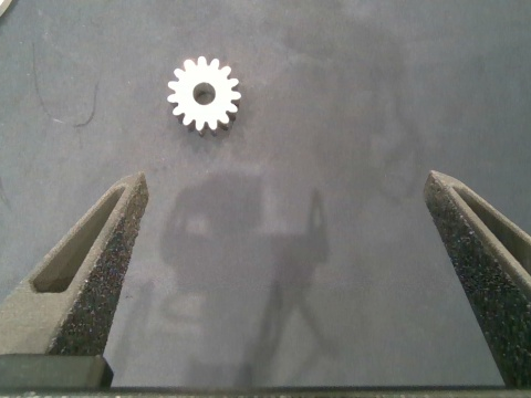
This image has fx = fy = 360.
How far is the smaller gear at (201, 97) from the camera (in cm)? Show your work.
True span ≈ 4.6 cm
Edges: (188, 125), (218, 65)
Apparent span = √((218 - 188)² + (125 - 65)²) = 67 px
Distance from the camera = focal length × true span / apparent span = 360 × 4.6 / 67 = 24.7 cm
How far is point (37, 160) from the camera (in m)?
0.27
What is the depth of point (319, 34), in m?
0.28
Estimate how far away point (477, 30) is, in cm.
28.3
